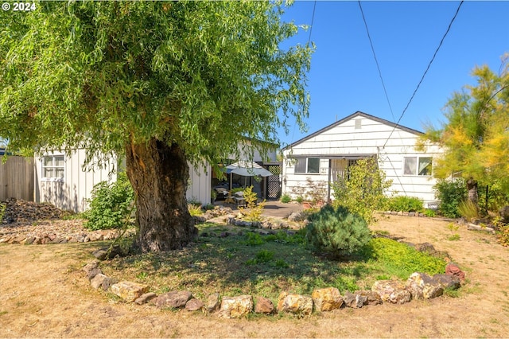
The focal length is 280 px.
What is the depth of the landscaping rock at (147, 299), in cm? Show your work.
Edges: (136, 304), (154, 292)
Physical span ~ 26.6 cm
Span in pixels = sqrt((154 - 136)**2 + (304 - 292)**2) = 22 px
Depth = focal length * physical span / span in pixels = 280 * 26.6 / 22 = 338.5 cm
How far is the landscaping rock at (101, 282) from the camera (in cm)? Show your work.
Edges: (90, 281), (116, 281)
Physical span ~ 36.1 cm
Span in pixels = 116 - 90 = 26 px
Depth = focal length * physical span / span in pixels = 280 * 36.1 / 26 = 388.8 cm
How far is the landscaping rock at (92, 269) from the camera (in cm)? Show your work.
Edges: (83, 271), (99, 262)
Physical span ~ 29.1 cm
Span in pixels = sqrt((99 - 83)**2 + (271 - 262)**2) = 18 px
Depth = focal length * physical span / span in pixels = 280 * 29.1 / 18 = 452.7 cm
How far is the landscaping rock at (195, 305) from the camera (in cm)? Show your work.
Edges: (185, 304), (203, 304)
Physical span ~ 22.2 cm
Span in pixels = 203 - 185 = 18 px
Depth = focal length * physical span / span in pixels = 280 * 22.2 / 18 = 345.3 cm
